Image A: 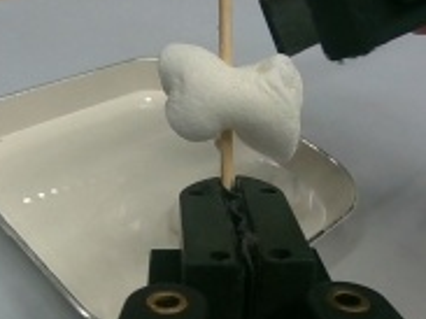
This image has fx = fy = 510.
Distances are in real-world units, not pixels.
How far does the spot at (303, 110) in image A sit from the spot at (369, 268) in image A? roughly 126 mm
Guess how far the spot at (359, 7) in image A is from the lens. Close to 131 mm.
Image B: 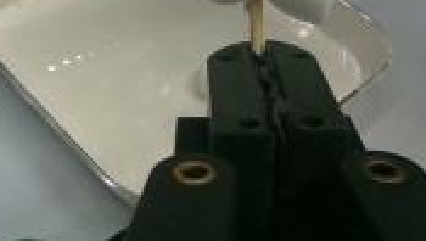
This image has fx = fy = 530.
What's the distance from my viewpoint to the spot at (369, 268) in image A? Estimated at 230 mm.
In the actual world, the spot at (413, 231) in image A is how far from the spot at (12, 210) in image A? Around 192 mm.
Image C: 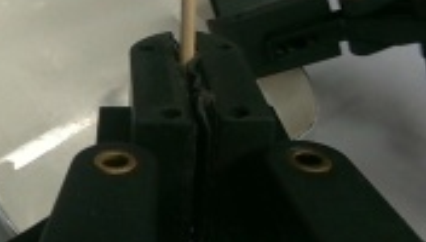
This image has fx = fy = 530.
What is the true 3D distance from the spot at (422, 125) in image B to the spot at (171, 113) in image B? It's about 110 mm.
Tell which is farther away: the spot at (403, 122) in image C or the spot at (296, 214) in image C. My answer is the spot at (403, 122) in image C.
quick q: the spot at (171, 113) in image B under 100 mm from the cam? Nope
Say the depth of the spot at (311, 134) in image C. About 251 mm from the camera.
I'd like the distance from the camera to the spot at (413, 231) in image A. Somewhere near 256 mm.
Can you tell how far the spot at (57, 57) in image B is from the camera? That's 226 mm.
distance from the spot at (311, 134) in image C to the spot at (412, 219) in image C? It comes to 55 mm.
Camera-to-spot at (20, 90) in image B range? The spot at (20, 90) in image B sits about 190 mm away.
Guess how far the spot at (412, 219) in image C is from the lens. The depth is 249 mm.
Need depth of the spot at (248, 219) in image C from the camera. Its depth is about 84 mm.
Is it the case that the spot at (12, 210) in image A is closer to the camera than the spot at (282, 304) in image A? Nope
